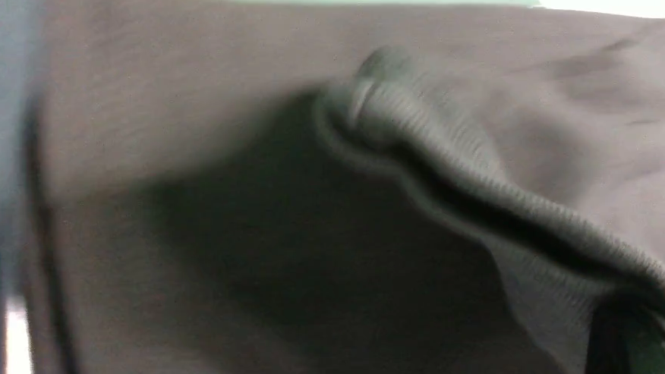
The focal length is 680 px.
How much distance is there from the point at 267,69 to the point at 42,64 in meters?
0.056

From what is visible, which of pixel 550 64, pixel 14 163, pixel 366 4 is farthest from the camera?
pixel 550 64

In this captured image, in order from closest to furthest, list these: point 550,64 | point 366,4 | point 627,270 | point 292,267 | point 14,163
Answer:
1. point 627,270
2. point 14,163
3. point 292,267
4. point 366,4
5. point 550,64

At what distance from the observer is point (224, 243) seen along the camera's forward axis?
17.2 centimetres

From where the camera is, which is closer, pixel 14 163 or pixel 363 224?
pixel 14 163

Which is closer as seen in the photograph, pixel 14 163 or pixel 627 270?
pixel 627 270

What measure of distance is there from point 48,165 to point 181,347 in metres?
0.050

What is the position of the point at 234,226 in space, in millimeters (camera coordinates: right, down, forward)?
(-24, 10, 174)

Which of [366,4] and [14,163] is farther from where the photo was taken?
[366,4]

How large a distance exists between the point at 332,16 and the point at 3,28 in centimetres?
9.0

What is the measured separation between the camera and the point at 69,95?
0.163 m

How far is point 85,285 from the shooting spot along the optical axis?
15.5cm

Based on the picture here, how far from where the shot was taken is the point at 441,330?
0.199 metres

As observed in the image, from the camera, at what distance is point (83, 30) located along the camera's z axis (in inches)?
6.63

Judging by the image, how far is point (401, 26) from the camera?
0.225 meters

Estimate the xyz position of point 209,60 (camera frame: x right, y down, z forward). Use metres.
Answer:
(-0.032, -0.033, 0.183)

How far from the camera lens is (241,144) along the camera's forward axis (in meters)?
0.180

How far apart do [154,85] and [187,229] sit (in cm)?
3.7

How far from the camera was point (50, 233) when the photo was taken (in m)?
0.154

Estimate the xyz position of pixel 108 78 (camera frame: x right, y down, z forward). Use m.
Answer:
(-0.053, -0.026, 0.169)

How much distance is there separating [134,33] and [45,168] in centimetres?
4.1

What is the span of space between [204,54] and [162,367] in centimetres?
7.9

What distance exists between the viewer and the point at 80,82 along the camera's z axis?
165 millimetres
